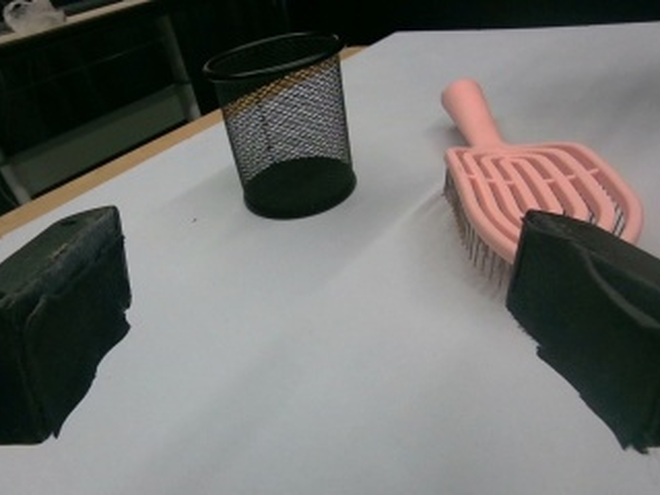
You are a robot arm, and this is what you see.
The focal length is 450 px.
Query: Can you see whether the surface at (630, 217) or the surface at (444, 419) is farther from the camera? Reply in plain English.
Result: The more distant is the surface at (630, 217).
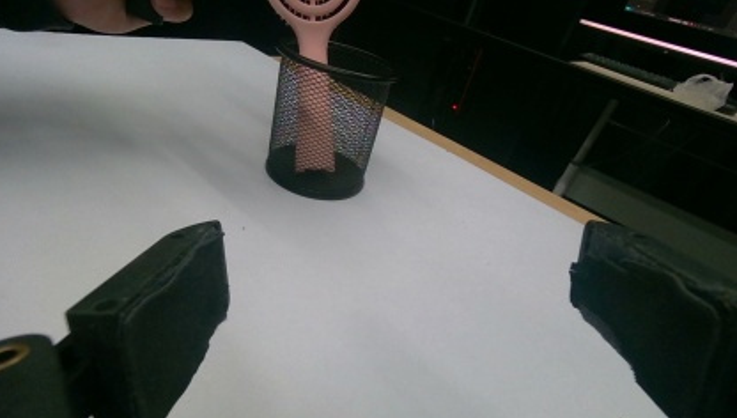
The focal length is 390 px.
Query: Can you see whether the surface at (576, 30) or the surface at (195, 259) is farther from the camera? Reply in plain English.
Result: The more distant is the surface at (576, 30).
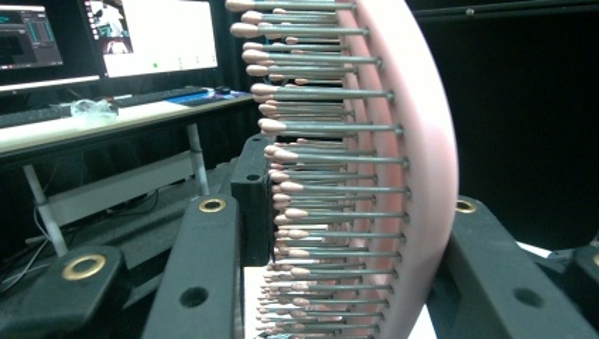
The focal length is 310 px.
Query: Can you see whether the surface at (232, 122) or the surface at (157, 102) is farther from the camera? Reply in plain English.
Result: The more distant is the surface at (232, 122).
